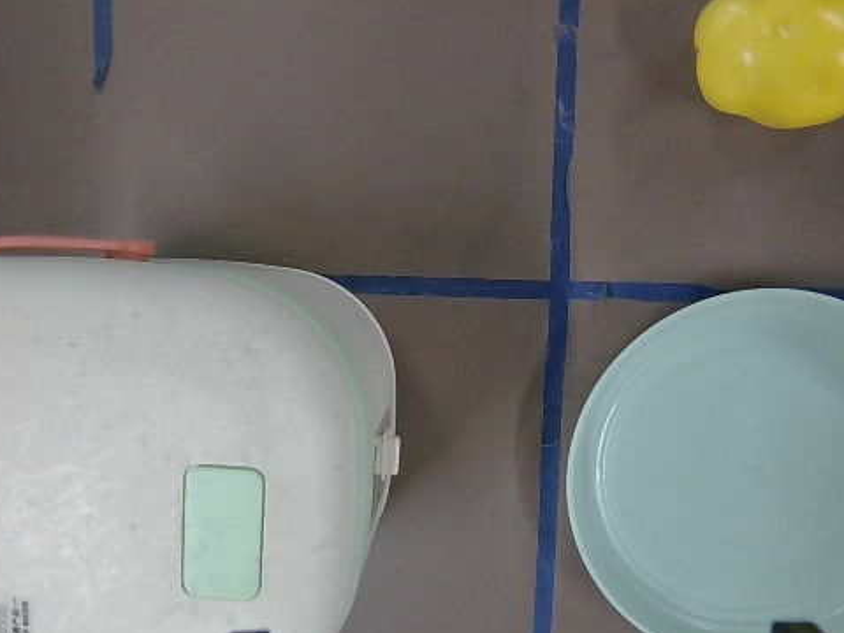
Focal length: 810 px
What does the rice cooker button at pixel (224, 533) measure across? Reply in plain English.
It measures about 27 mm.

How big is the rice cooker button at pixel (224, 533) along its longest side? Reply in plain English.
It's 46 mm long.

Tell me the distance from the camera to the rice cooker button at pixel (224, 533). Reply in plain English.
It's about 267 mm away.

